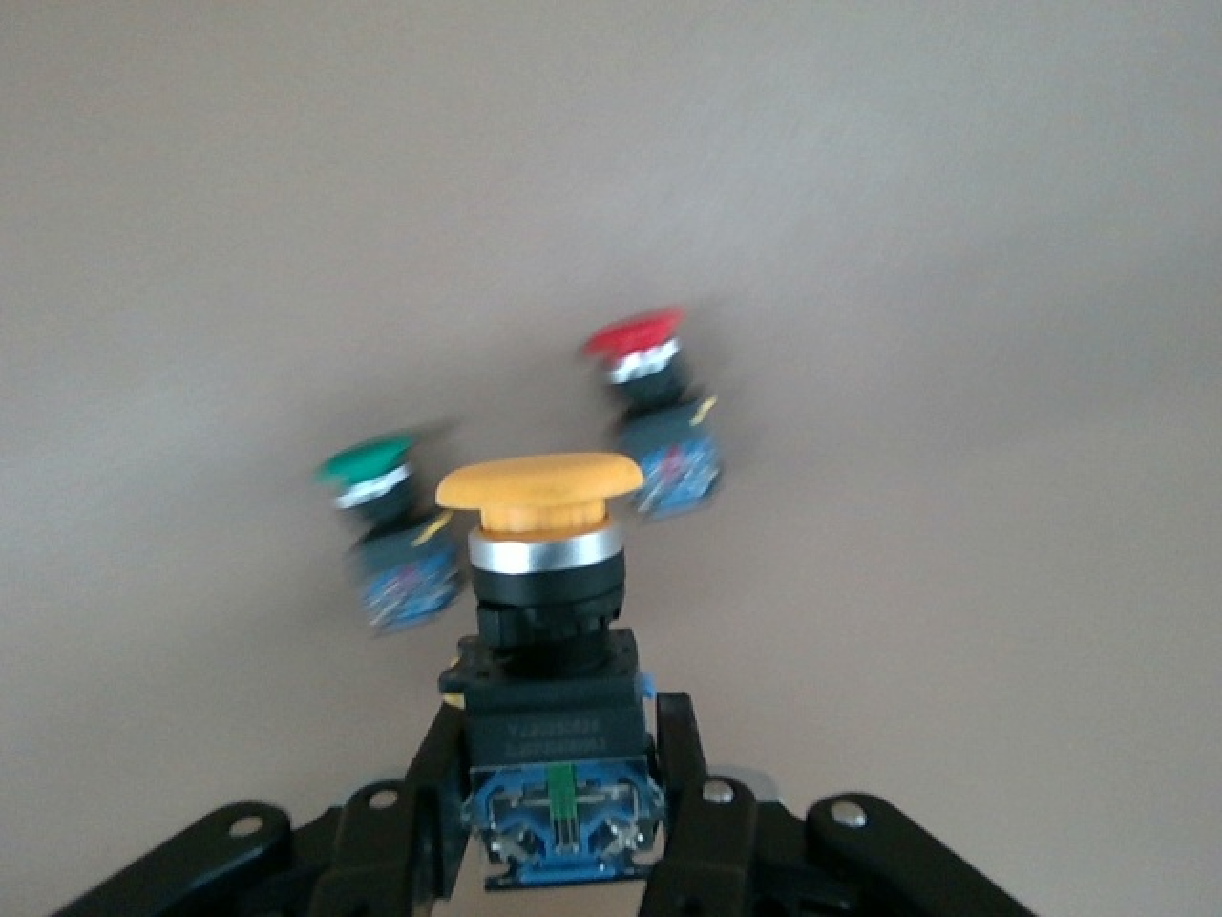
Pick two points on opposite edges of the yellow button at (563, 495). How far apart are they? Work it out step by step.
Real size ≈ 3.8 cm
Opposite edges: (446, 507), (638, 488)
Apparent size = √((638 − 446)² + (507 − 488)²) = 193 px
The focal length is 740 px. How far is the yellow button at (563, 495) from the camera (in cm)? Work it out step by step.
Depth = focal length × real size / apparent size = 740 × 3.8 / 193 = 14.6 cm
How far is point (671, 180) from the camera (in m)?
0.307
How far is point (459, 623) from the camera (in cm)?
35.7
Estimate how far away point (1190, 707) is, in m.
0.355
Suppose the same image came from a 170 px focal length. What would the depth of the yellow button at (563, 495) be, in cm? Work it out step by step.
Depth = focal length × real size / apparent size = 170 × 3.8 / 193 = 3.3 cm
